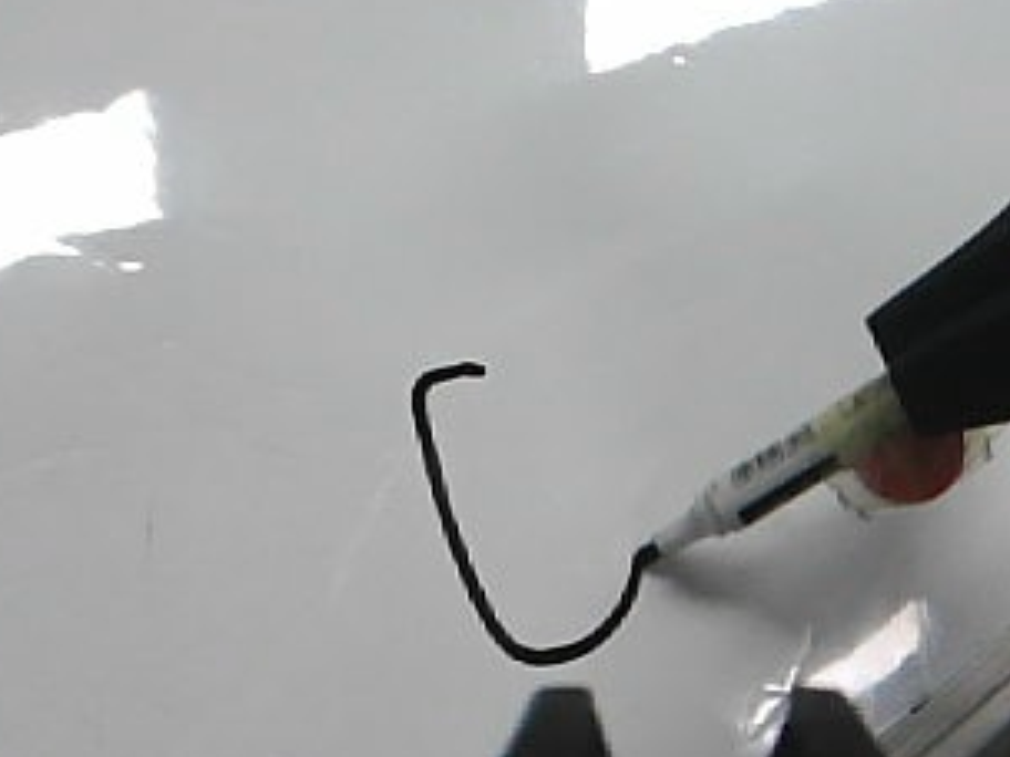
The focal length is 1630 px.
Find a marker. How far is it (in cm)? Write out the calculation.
Pixel: (862, 420)
Endpoints: (655, 546), (900, 399)
Apparent span = √((900 - 655)² + (546 - 399)²) = 286 px
Physical span ≈ 7.4 cm
Depth = focal length · physical span / apparent span = 1630 · 7.4 / 286 = 42.2 cm
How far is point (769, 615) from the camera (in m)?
0.423
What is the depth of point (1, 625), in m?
0.308
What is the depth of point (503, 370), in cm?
40.6
